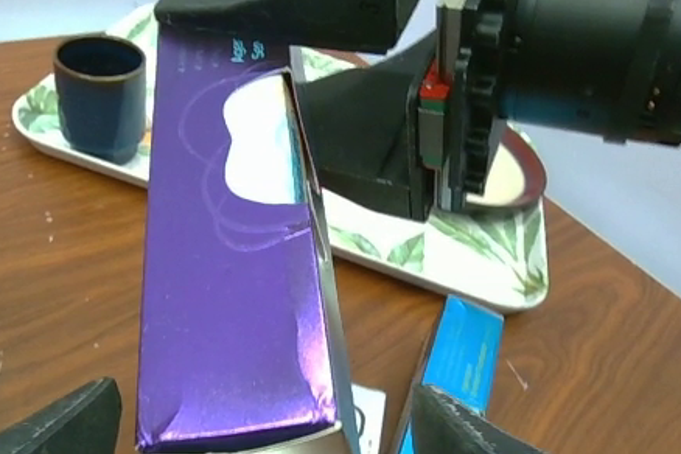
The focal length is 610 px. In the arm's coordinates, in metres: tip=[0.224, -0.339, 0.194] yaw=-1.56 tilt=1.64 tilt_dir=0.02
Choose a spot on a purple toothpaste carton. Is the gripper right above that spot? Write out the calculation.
Purple toothpaste carton: at (244, 411)
Where the gripper would land: (264, 403)
Offset right in the image ≈ -0.007 m
Offset up in the image ≈ -0.021 m
Image right, in the arm's axes = (cos(yaw), sin(yaw)) = (cos(-1.56), sin(-1.56)) = (0.011, -1.000)
Image up, in the arm's axes = (-sin(yaw), cos(yaw)) = (1.000, 0.011)
Move = offset right · image right + offset up · image up = -0.007 · (0.011, -1.000) + (-0.021) · (1.000, 0.011) = (-0.021, 0.007) m
Goal = tip + move = (0.224, -0.339) + (-0.021, 0.007) = (0.203, -0.332) m
Distance to move = √((-0.021)² + 0.007²) = 0.022 m
Lined up (within 0.02 m)? 0.022 ≥ 0.02, so no
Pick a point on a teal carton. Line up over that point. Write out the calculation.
Teal carton: at (459, 361)
Where the gripper would land: (264, 403)
Offset right in the image ≈ 0.135 m
Offset up in the image ≈ 0.142 m
Image right, in the arm's axes = (cos(yaw), sin(yaw)) = (cos(-1.56), sin(-1.56)) = (0.011, -1.000)
Image up, in the arm's axes = (-sin(yaw), cos(yaw)) = (1.000, 0.011)
Move = offset right · image right + offset up · image up = 0.135 · (0.011, -1.000) + 0.142 · (1.000, 0.011) = (0.143, -0.133) m
Goal = tip + move = (0.224, -0.339) + (0.143, -0.133) = (0.367, -0.472) m
Distance to move = √(0.143² + (-0.133)²) = 0.195 m
Lined up before the move (within 0.02 m)? 0.195 ≥ 0.02, so no
